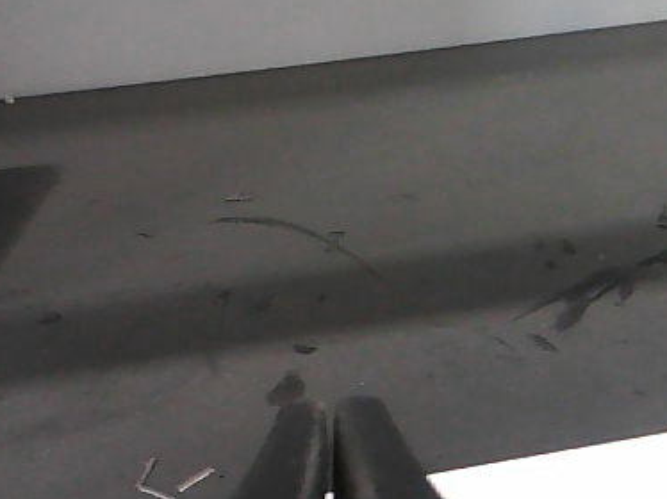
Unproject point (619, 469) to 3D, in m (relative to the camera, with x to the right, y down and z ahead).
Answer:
(0.112, 0.086, 0.348)

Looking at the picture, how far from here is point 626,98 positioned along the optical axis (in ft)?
2.668

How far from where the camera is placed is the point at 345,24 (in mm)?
998

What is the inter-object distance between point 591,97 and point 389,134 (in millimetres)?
204

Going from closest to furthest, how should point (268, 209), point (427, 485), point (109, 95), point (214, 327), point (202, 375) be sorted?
point (427, 485), point (202, 375), point (214, 327), point (268, 209), point (109, 95)

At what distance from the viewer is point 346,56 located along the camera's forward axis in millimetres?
1015

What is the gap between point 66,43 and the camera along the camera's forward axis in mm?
956

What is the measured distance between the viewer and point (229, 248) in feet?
1.937

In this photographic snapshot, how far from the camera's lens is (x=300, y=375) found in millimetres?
450

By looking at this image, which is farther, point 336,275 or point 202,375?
point 336,275

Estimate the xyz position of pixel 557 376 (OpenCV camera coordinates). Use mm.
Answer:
(110, 63, 434)

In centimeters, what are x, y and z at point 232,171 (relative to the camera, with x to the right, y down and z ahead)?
(-8.3, -6.4, 72.0)

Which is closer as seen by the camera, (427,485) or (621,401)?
(427,485)

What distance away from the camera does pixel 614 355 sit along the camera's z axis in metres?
0.446

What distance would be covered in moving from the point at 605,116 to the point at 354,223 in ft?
0.958

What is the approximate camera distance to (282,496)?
0.090 metres

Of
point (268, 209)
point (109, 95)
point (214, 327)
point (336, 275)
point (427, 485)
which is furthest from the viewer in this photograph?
point (109, 95)

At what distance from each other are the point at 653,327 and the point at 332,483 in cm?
40.4

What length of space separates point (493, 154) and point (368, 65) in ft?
1.040

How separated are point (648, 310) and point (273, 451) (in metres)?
0.421

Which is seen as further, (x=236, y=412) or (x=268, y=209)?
(x=268, y=209)

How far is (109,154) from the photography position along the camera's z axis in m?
0.780

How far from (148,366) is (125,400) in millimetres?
30
